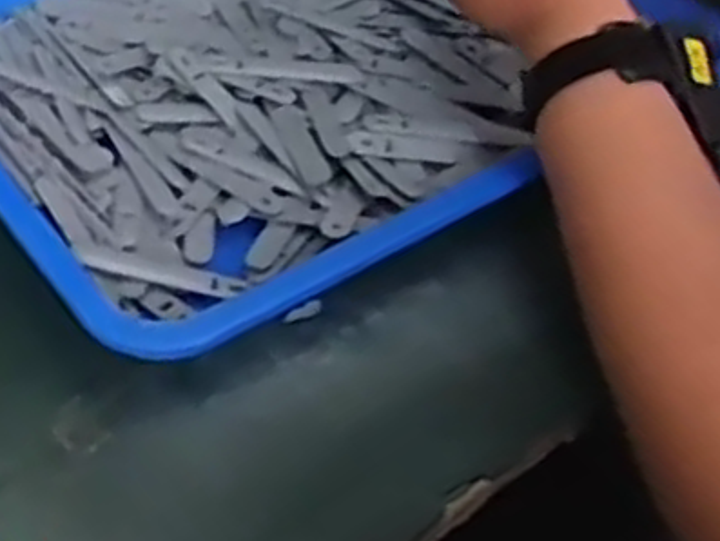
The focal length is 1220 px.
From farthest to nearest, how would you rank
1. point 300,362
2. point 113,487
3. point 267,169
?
point 267,169
point 300,362
point 113,487

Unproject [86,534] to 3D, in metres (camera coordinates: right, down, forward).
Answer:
(-0.117, 0.112, 0.527)

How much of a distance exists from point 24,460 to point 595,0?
14.36 inches

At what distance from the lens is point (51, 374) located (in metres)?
0.56

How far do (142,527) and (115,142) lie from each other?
0.22 metres

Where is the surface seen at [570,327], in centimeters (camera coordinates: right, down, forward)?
(10.3, 2.7, 62.6)

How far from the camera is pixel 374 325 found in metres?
0.63

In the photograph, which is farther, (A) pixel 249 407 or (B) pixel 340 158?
(B) pixel 340 158

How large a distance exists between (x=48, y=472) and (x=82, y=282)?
0.291 ft

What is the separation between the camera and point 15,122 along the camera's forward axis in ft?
2.09

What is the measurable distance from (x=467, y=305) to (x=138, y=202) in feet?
0.58

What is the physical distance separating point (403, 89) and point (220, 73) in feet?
0.36

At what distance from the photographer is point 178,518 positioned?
53.4cm

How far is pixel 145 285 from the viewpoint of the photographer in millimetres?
594

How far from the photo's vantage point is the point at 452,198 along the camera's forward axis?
0.65 m

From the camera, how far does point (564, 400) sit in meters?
0.61

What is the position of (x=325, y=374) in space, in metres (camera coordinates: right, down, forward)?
(-0.017, 0.049, 0.597)

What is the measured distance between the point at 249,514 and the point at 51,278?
14.0 centimetres

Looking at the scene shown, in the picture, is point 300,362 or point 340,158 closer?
point 300,362

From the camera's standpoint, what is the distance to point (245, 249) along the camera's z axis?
63.0cm

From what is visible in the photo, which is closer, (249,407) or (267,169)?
(249,407)

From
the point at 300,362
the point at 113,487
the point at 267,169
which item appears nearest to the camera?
the point at 113,487

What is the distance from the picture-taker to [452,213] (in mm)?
639
